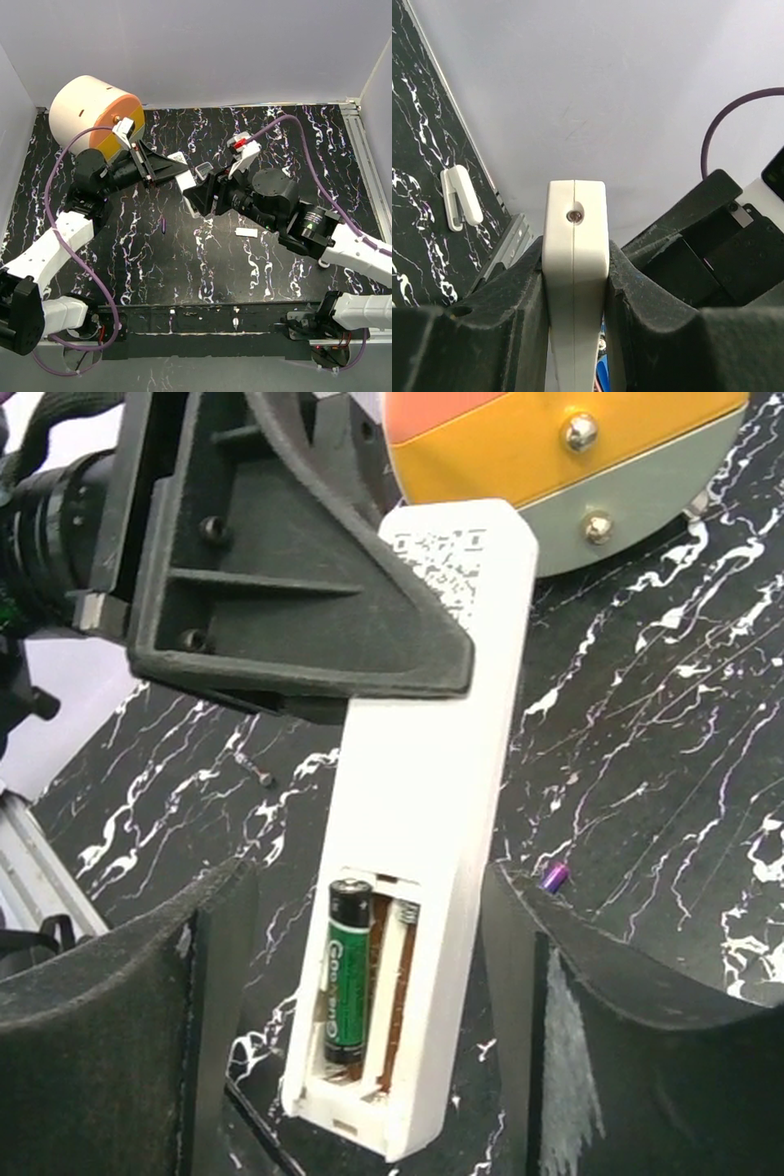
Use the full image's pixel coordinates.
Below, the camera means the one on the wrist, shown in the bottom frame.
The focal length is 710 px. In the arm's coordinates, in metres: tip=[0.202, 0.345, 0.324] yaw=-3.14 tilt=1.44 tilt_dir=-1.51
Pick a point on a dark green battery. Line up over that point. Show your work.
Dark green battery: at (347, 964)
Going straight down, the gripper lands at: (389, 896)
Offset right in the picture: about -0.012 m
Offset up in the picture: about -0.013 m
Picture right, in the arm's axes = (cos(yaw), sin(yaw)) = (cos(-3.14), sin(-3.14)) = (-1.000, -0.002)
Picture up, in the arm's axes = (-sin(yaw), cos(yaw)) = (0.002, -1.000)
Move = offset right * picture right + offset up * picture up = -0.012 * (-1.000, -0.002) + (-0.013) * (0.002, -1.000) = (0.012, 0.013) m
New position = tip + move = (0.202, 0.345) + (0.012, 0.013) = (0.214, 0.358) m
Distance to move = sqrt(0.012^2 + 0.013^2) = 0.018 m
Lined up before the move (within 0.02 m)? 0.018 < 0.02, so yes
